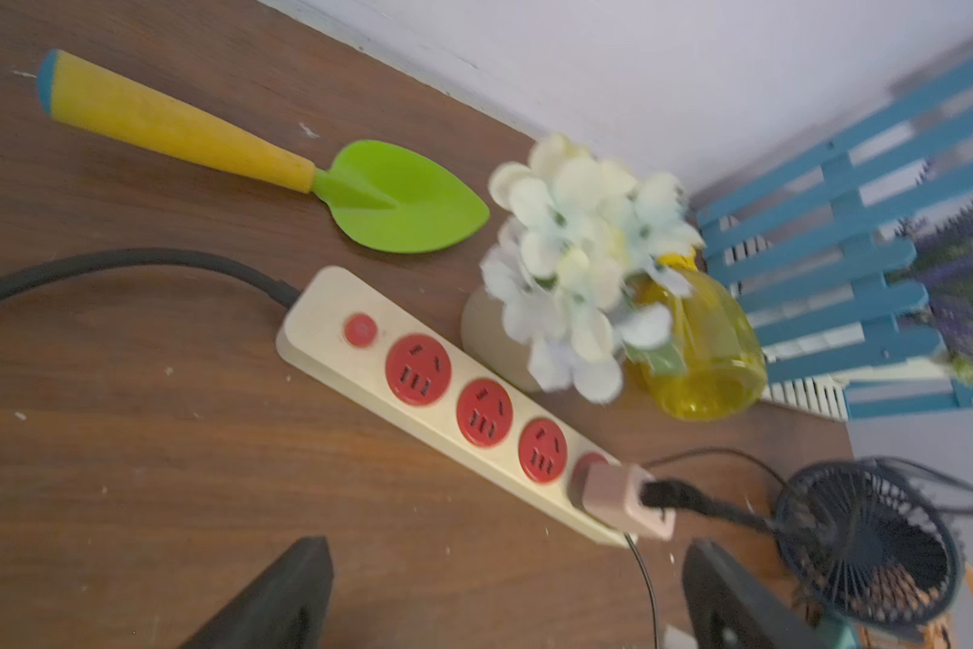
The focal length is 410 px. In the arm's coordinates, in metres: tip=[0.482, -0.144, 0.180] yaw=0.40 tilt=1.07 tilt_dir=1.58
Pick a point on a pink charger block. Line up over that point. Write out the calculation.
Pink charger block: at (619, 499)
Where the gripper would land: (331, 535)
Offset right in the image ≈ 0.142 m
Offset up in the image ≈ 0.017 m
Image right, in the arm's axes = (cos(yaw), sin(yaw)) = (cos(0.40), sin(0.40)) = (0.921, 0.389)
Image up, in the arm's axes = (-sin(yaw), cos(yaw)) = (-0.389, 0.921)
Move = offset right × image right + offset up × image up = 0.142 × (0.921, 0.389) + 0.017 × (-0.389, 0.921) = (0.124, 0.071) m
Goal = tip + move = (0.482, -0.144) + (0.124, 0.071) = (0.606, -0.073) m
Distance to move = √(0.124² + 0.071²) = 0.143 m
Lined up to begin with (within 0.02 m)? 0.143 ≥ 0.02, so no
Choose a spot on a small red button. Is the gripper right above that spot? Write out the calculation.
Small red button: at (361, 329)
Where the gripper would land: (331, 535)
Offset right in the image ≈ -0.009 m, after correcting for the viewing angle (in raw pixels, the point is right of the landing spot)
Offset up in the image ≈ 0.091 m
Image right, in the arm's axes = (cos(yaw), sin(yaw)) = (cos(0.40), sin(0.40)) = (0.921, 0.389)
Image up, in the arm's axes = (-sin(yaw), cos(yaw)) = (-0.389, 0.921)
Move = offset right × image right + offset up × image up = -0.009 × (0.921, 0.389) + 0.091 × (-0.389, 0.921) = (-0.044, 0.080) m
Goal = tip + move = (0.482, -0.144) + (-0.044, 0.080) = (0.438, -0.064) m
Distance to move = √((-0.044)² + 0.080²) = 0.091 m
Lined up (within 0.02 m)? 0.091 ≥ 0.02, so no
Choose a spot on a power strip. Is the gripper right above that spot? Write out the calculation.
Power strip: at (449, 401)
Where the gripper would land: (331, 535)
Offset right in the image ≈ 0.047 m
Offset up in the image ≈ 0.064 m
Image right, in the arm's axes = (cos(yaw), sin(yaw)) = (cos(0.40), sin(0.40)) = (0.921, 0.389)
Image up, in the arm's axes = (-sin(yaw), cos(yaw)) = (-0.389, 0.921)
Move = offset right × image right + offset up × image up = 0.047 × (0.921, 0.389) + 0.064 × (-0.389, 0.921) = (0.018, 0.077) m
Goal = tip + move = (0.482, -0.144) + (0.018, 0.077) = (0.500, -0.067) m
Distance to move = √(0.018² + 0.077²) = 0.079 m
Lined up (within 0.02 m)? 0.079 ≥ 0.02, so no
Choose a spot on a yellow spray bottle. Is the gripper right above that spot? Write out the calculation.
Yellow spray bottle: at (707, 351)
Where the gripper would land: (331, 535)
Offset right in the image ≈ 0.229 m
Offset up in the image ≈ 0.114 m
Image right, in the arm's axes = (cos(yaw), sin(yaw)) = (cos(0.40), sin(0.40)) = (0.921, 0.389)
Image up, in the arm's axes = (-sin(yaw), cos(yaw)) = (-0.389, 0.921)
Move = offset right × image right + offset up × image up = 0.229 × (0.921, 0.389) + 0.114 × (-0.389, 0.921) = (0.167, 0.194) m
Goal = tip + move = (0.482, -0.144) + (0.167, 0.194) = (0.649, 0.050) m
Distance to move = √(0.167² + 0.194²) = 0.256 m
Lined up (within 0.02 m)? 0.256 ≥ 0.02, so no
